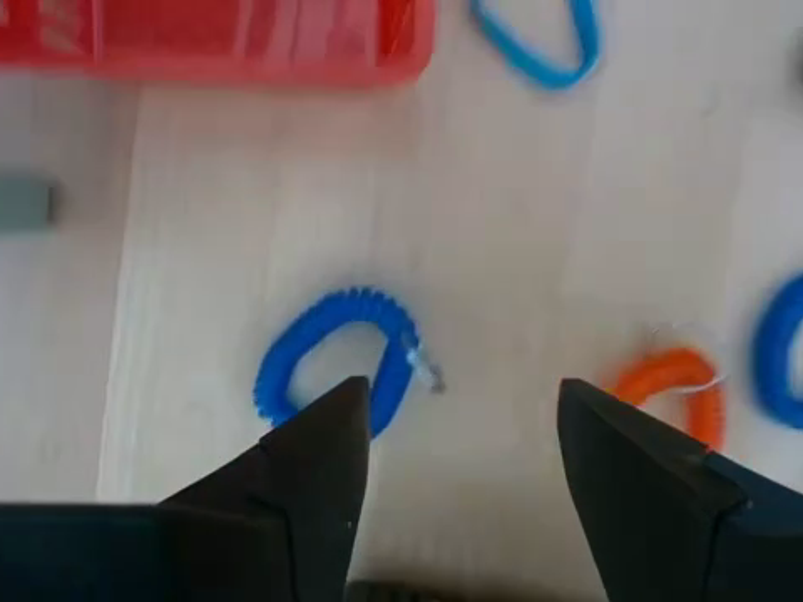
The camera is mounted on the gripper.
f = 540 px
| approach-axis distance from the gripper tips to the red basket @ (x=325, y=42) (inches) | 4 |
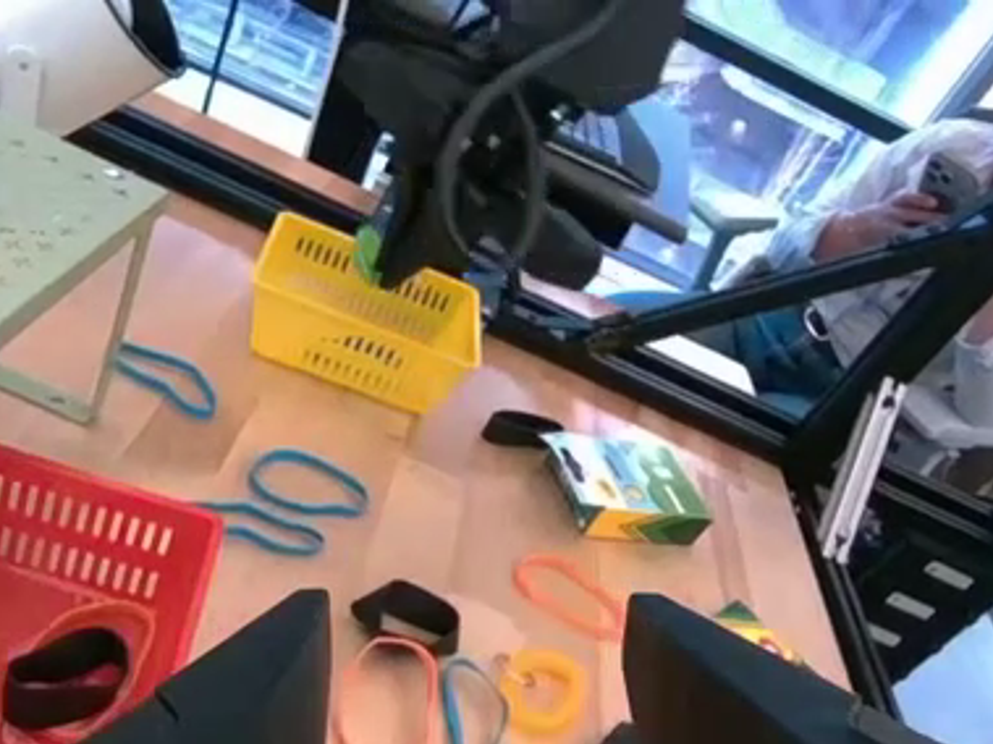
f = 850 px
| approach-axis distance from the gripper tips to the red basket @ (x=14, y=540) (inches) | 9 |
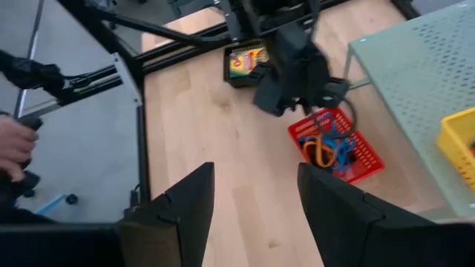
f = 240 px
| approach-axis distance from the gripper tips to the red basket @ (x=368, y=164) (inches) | 12 |
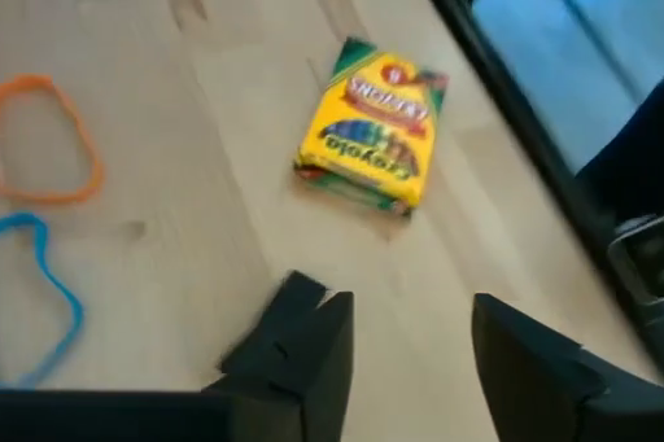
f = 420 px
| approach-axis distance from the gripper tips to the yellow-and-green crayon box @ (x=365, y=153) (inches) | 5 |
